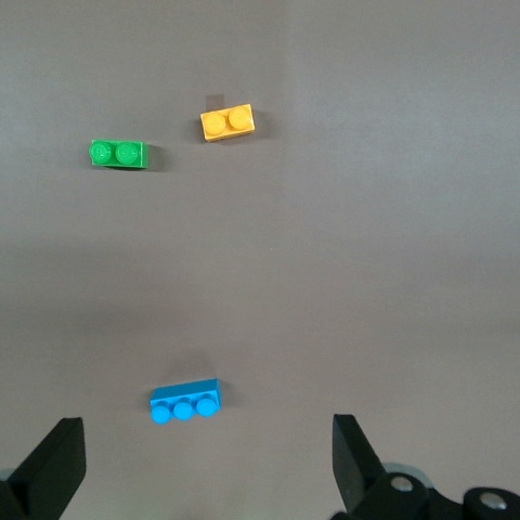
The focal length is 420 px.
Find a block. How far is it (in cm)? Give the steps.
Location: (180, 401)
Edges: (150, 406), (220, 396)
Apparent size = √((220 − 150)² + (406 − 396)²) = 71 px
True size ≈ 9.8 cm
Depth = focal length × true size / apparent size = 420 × 9.8 / 71 = 58.0 cm
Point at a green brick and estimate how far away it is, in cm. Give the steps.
Location: (112, 154)
Edges: (89, 153), (148, 155)
Apparent size = √((148 − 89)² + (155 − 153)²) = 59 px
True size ≈ 7.2 cm
Depth = focal length × true size / apparent size = 420 × 7.2 / 59 = 51.3 cm
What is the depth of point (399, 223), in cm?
57.3
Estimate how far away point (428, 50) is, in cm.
52.9
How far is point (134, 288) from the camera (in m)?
0.594
